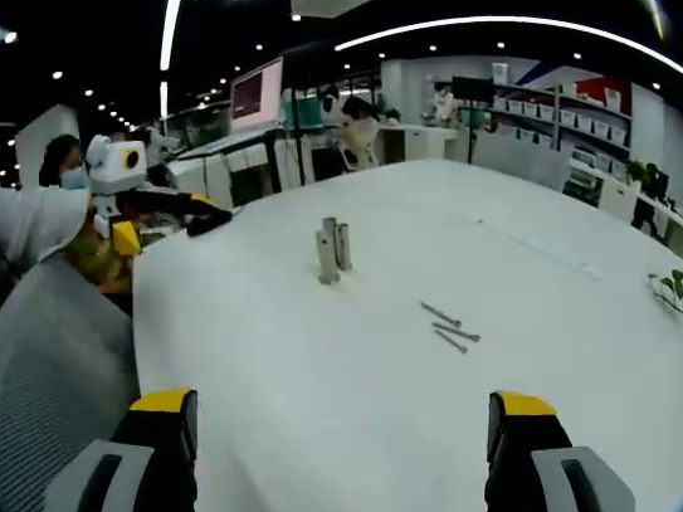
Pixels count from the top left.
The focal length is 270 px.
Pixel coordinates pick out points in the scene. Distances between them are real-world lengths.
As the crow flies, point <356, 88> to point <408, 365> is 5.9 m.
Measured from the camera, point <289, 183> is 2.2 m away.
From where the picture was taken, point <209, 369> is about 0.2 m away.
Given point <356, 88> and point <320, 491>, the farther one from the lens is point <356, 88>.
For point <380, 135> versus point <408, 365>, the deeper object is point <380, 135>.
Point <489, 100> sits 2.8 m from the camera.
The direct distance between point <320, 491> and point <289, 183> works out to 2.2 m.
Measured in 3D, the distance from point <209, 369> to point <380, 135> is 4.2 m.
